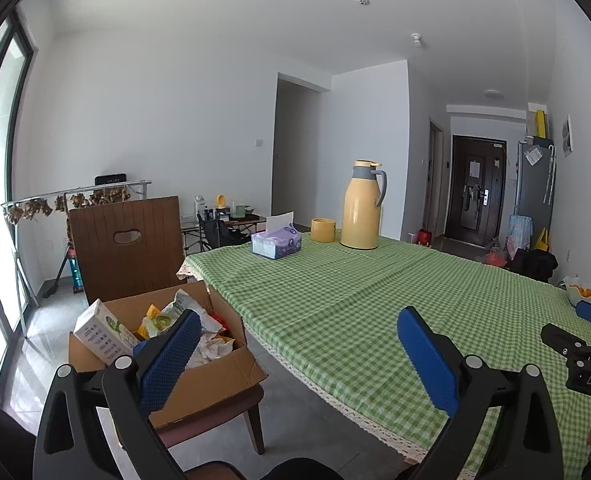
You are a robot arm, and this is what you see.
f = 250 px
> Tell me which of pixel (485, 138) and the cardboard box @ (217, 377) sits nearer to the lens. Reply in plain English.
Of pixel (485, 138) and the cardboard box @ (217, 377), the shallower in depth is the cardboard box @ (217, 377).
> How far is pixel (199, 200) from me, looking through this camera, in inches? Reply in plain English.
Pixel (199, 200) has a depth from the camera of 88.4 inches.
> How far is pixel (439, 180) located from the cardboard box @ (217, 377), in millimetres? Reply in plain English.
Straight-line distance, pixel (439, 180) to the cardboard box @ (217, 377): 4608 millimetres.
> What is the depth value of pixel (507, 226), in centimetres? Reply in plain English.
Relative to the camera, pixel (507, 226) sits at a depth of 338.0 centimetres.
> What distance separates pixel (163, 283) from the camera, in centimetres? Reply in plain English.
From the viewpoint of this photo, pixel (163, 283) is 73.8 centimetres away.
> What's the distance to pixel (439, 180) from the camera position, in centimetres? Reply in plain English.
From the lens, pixel (439, 180) is about 383.1 centimetres away.
